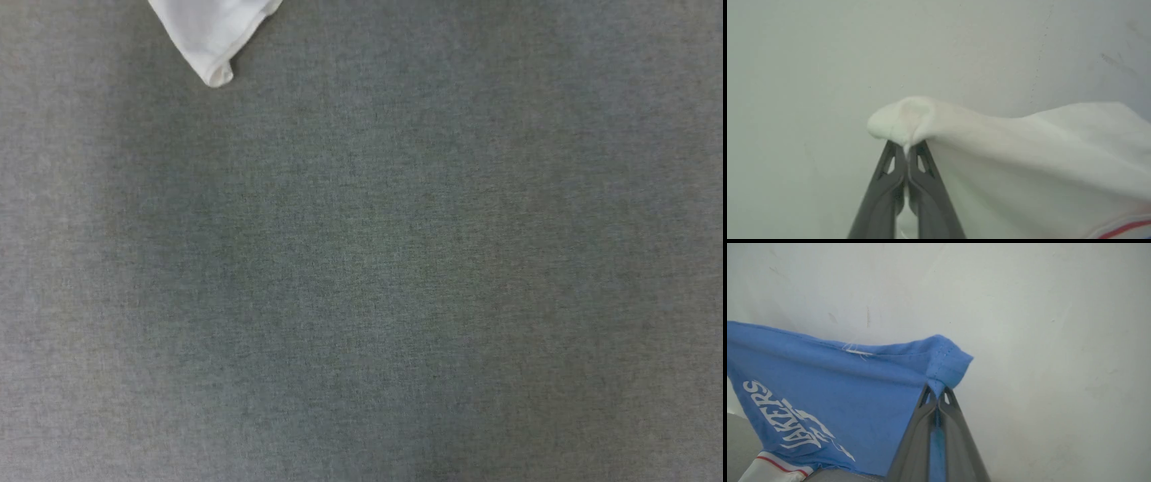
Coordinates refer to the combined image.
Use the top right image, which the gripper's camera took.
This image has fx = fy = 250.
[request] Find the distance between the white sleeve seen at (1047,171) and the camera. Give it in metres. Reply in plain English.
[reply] The white sleeve seen at (1047,171) lies at roughly 0.133 m from the camera.
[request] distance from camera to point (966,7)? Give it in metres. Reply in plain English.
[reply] In this image, the depth of point (966,7) is roughly 0.254 m.
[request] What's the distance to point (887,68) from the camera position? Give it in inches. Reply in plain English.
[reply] Point (887,68) appears at a camera distance of 10.4 in.
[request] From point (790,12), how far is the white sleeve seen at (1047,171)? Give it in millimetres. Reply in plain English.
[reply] The real-world distance between point (790,12) and the white sleeve seen at (1047,171) is approximately 261 mm.
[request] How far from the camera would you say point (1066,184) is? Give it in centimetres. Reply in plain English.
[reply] Seen from the camera, point (1066,184) lies at a depth of 13.9 cm.
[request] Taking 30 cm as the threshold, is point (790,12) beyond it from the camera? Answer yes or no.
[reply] No
